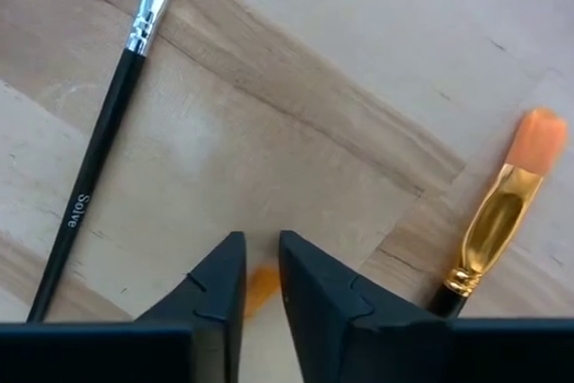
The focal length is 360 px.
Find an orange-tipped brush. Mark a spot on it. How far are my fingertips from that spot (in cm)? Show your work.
Where the fingertips would meet: at (268, 248), depth: about 10.9 cm
Orange-tipped brush: at (541, 131), depth: about 9.6 cm
Ahead = object depth - fingertip depth = 9.6 - 10.9 = -1.3 cm
Right of the fingertips: about 7.4 cm
Down from the fingertips: about -3.4 cm
Straight-line distance = sqrt(ahead^2 + right^2 + down^2) = sqrt((-1.3)^2 + 7.4^2 + (-3.4)^2) = 8.2 cm
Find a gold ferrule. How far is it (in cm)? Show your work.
Position in the image: (501, 213)
Opposite edges: (458, 293), (524, 169)
Span in the image = sqrt((524 - 458)^2 + (293 - 169)^2) = 140 px
Actual span: about 4.0 cm
Depth = focal length * actual span / span in the image = 360 * 4.0 / 140 = 10.3 cm
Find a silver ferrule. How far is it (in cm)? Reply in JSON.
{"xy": [145, 33], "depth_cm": 9.9}
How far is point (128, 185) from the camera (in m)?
0.113
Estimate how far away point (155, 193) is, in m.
0.113
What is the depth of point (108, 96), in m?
0.104
